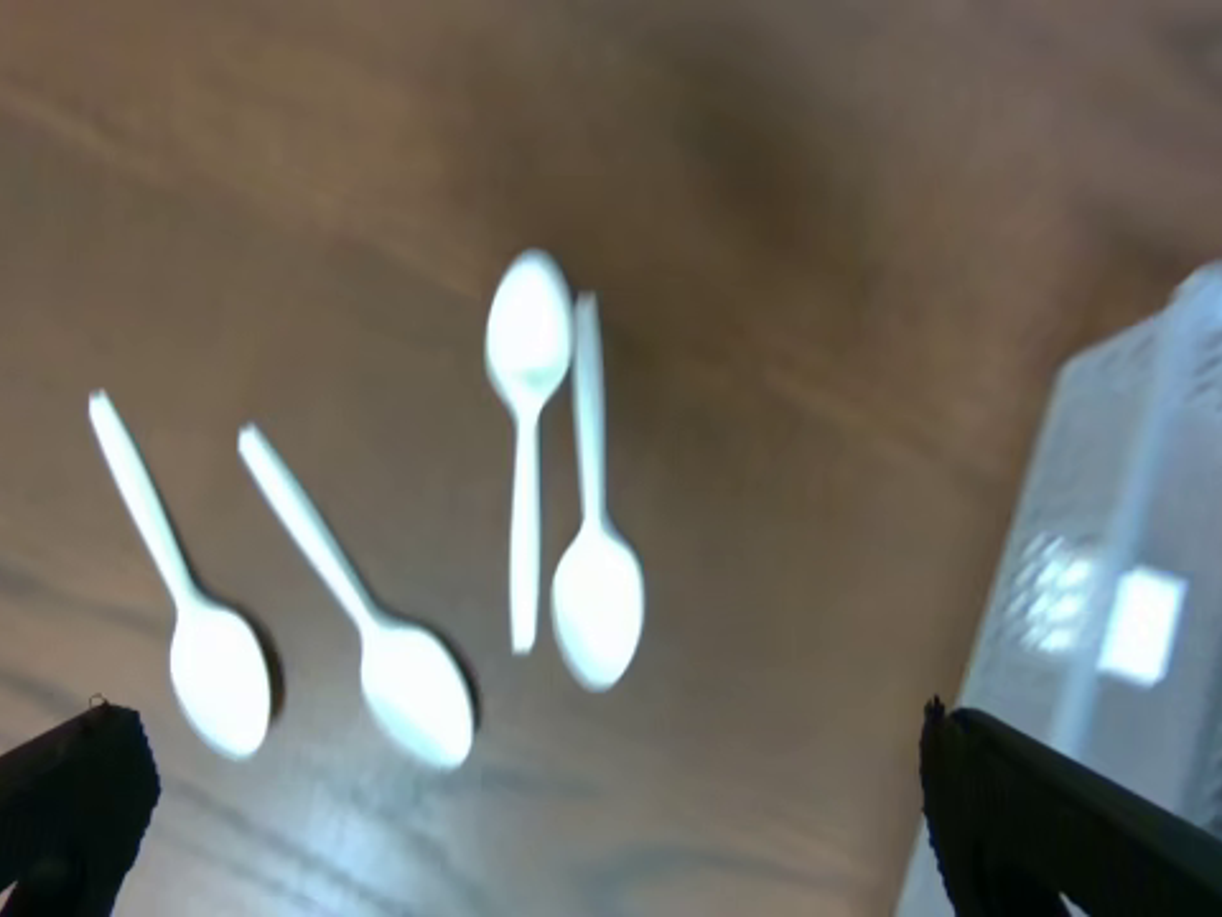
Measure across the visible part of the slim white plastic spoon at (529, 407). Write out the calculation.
Physical span ≈ 17.3 cm
Endpoints: (529, 253), (529, 650)
Span in the image = 650 - 253 = 397 px
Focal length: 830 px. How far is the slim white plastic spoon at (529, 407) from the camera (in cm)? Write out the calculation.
Distance from the camera = focal length × physical span / span in the image = 830 × 17.3 / 397 = 36.2 cm
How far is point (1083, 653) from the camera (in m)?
0.27
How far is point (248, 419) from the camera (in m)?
0.37
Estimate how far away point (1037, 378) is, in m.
0.38
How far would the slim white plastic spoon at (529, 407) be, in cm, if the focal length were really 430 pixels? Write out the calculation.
Distance from the camera = focal length × physical span / span in the image = 430 × 17.3 / 397 = 18.7 cm
